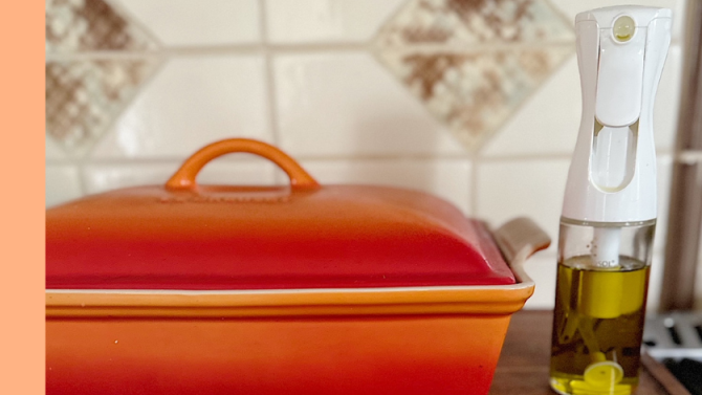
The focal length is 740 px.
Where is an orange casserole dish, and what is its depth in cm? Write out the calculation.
Location: (277, 299)
Edge pixels: (46, 299), (532, 290)
Size in the image = sqrt((532 - 46)^2 + (299 - 290)^2) = 486 px
Real size: about 24.7 cm
Depth = focal length * real size / size in the image = 740 * 24.7 / 486 = 37.6 cm
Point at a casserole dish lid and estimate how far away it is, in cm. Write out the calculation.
Location: (265, 236)
Edge pixels: (48, 233), (495, 245)
Size in the image = sqrt((495 - 48)^2 + (245 - 233)^2) = 447 px
Real size: about 22.4 cm
Depth = focal length * real size / size in the image = 740 * 22.4 / 447 = 37.1 cm
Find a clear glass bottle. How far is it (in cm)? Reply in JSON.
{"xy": [600, 308], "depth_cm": 40.0}
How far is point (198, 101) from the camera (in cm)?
53.7
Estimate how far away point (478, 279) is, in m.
0.369
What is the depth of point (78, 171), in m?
0.557
